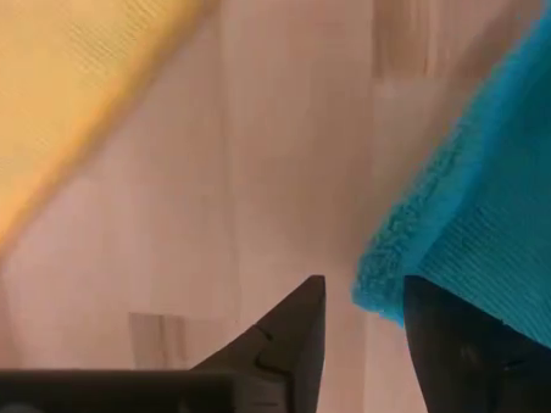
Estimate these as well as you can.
Where should a text box go to avoid covering the yellow towel near x=45, y=60, left or right?
right
If this photo were printed on thin paper and viewed from the printed side, on which side would the yellow towel near x=45, y=60 be: right or left?
left
